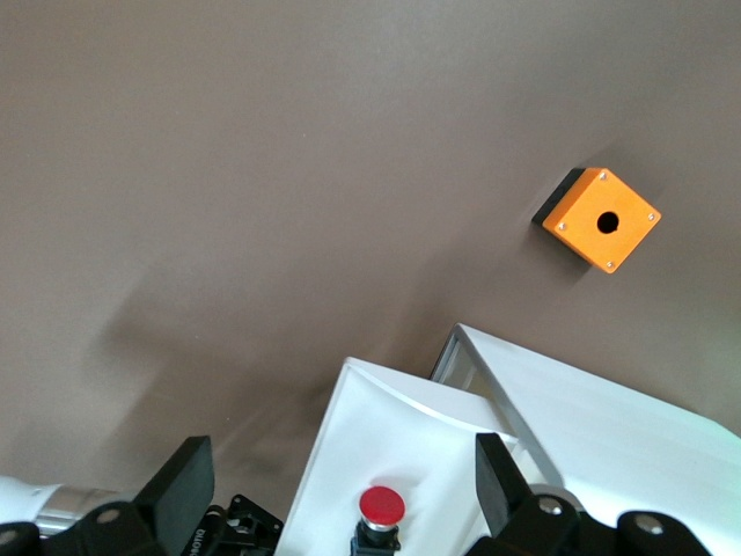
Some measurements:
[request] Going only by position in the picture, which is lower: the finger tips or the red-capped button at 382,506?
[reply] The red-capped button at 382,506.
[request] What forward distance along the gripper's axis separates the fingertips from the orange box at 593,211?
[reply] 0.27 m.
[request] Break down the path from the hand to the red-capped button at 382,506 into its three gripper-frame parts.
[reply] Right by 0.02 m, down by 0.14 m, forward by 0.17 m.
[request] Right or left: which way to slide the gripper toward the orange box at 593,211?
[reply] Right.
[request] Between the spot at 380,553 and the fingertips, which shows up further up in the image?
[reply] The fingertips.
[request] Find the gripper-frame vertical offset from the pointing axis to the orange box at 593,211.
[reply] Up by 0.09 m.
